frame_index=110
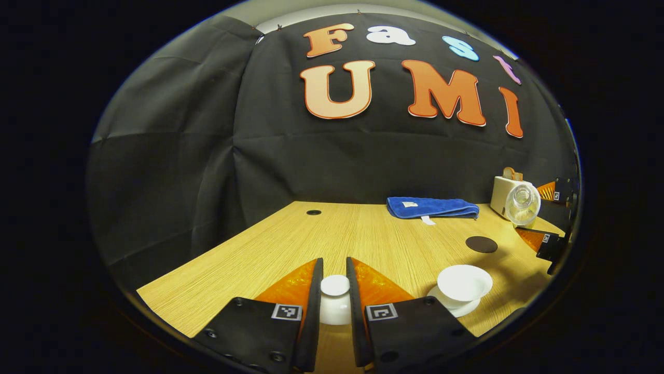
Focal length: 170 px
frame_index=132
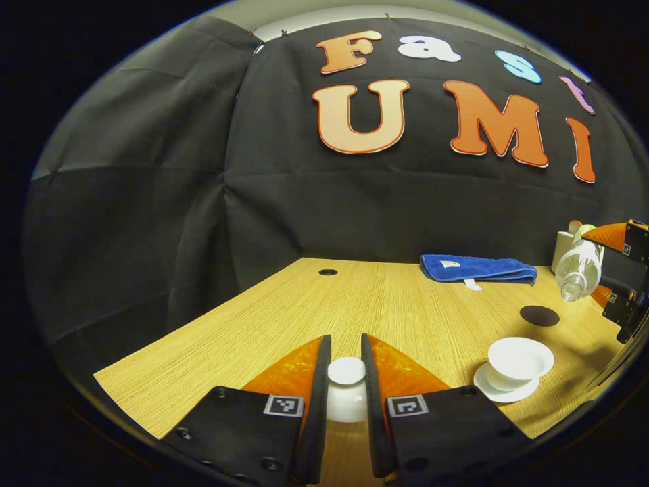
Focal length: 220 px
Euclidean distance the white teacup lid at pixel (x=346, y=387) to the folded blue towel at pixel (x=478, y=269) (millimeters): 589
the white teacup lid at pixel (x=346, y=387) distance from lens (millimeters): 85
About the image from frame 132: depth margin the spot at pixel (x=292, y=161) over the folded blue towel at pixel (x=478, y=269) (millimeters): 160
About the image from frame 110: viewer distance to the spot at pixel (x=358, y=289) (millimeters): 89
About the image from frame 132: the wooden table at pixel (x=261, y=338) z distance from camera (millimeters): 281
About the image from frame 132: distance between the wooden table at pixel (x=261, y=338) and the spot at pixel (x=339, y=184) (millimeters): 544
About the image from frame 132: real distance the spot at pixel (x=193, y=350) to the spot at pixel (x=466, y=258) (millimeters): 732
